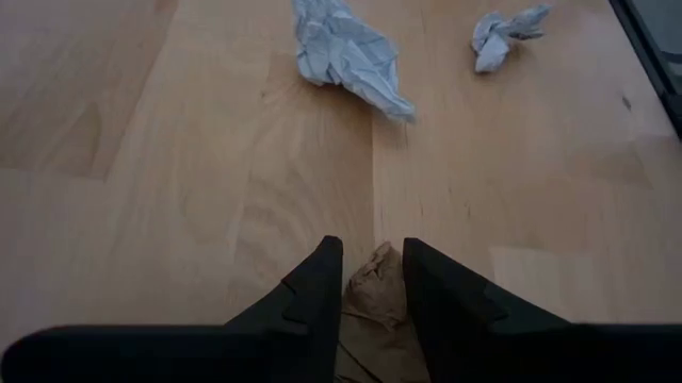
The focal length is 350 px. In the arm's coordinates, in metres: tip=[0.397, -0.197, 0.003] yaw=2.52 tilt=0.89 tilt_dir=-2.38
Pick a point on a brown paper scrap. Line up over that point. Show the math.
Brown paper scrap: at (375, 293)
Spot straight below the gripper: (373, 256)
Error right in the image ≈ 0.001 m
Error up in the image ≈ -0.012 m
Image right, in the arm's axes = (cos(yaw), sin(yaw)) = (cos(2.52), sin(2.52)) = (-0.813, 0.582)
Image up, in the arm's axes = (-sin(yaw), cos(yaw)) = (-0.582, -0.813)
Move = error right × image right + error up × image up = 0.001 × (-0.813, 0.582) + (-0.012) × (-0.582, -0.813) = (0.006, 0.010) m
Target = tip + move = (0.397, -0.197) + (0.006, 0.010) = (0.403, -0.187) m
Distance to move = √(0.006² + 0.010²) = 0.012 m
Lined up before moving (within 0.02 m)? 0.012 < 0.02, so yes
